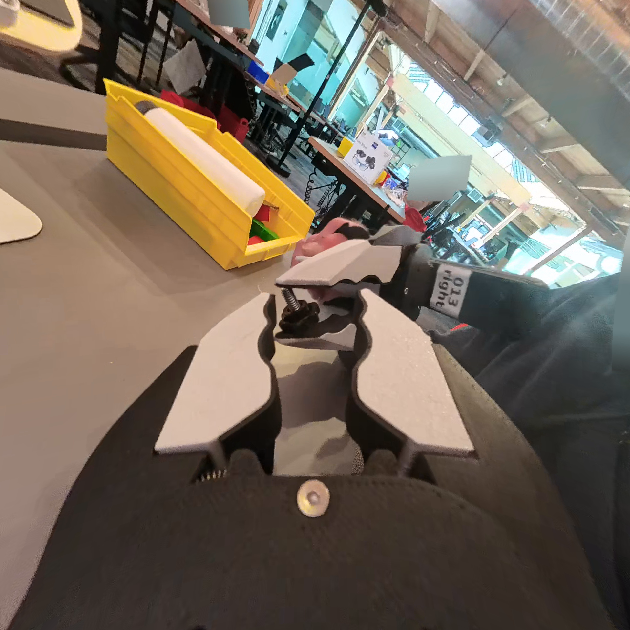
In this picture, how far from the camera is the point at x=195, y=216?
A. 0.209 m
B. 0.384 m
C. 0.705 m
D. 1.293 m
B.
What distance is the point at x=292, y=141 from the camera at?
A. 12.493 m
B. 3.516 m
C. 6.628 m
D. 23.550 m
B.
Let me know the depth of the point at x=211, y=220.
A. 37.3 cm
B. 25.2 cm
A.
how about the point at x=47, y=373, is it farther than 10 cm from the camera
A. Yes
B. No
A.
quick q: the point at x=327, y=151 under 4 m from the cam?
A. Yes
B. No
A.
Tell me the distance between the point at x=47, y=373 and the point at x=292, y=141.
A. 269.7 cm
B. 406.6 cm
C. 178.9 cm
B.
